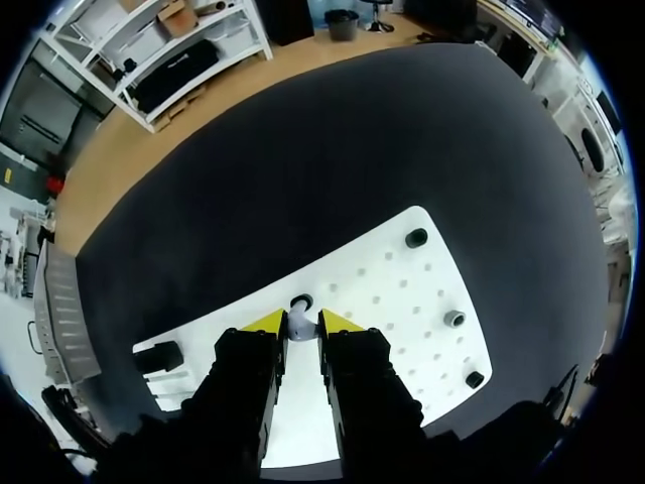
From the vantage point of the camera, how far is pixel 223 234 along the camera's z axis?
0.154m

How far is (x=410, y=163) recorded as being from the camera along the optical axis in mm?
142

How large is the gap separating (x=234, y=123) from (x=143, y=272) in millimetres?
173

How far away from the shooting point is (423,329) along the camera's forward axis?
113 mm

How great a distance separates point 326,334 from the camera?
8.8 centimetres

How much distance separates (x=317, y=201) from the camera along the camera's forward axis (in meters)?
0.147

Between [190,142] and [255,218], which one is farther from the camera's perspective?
[190,142]

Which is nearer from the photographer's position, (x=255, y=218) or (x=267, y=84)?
(x=255, y=218)

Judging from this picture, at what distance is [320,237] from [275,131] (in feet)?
0.329

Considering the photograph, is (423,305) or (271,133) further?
(271,133)

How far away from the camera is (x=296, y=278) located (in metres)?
0.132

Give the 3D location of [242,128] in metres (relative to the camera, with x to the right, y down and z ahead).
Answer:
(-0.063, -0.099, 0.174)

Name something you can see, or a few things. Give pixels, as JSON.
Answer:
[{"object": "small earbud", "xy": [299, 329]}]

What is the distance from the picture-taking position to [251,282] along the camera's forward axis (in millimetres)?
144

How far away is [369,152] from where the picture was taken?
149mm

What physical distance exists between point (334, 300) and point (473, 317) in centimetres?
10.2

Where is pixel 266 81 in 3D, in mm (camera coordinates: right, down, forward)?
(-302, -1069, 1179)

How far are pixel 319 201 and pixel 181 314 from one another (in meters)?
0.146
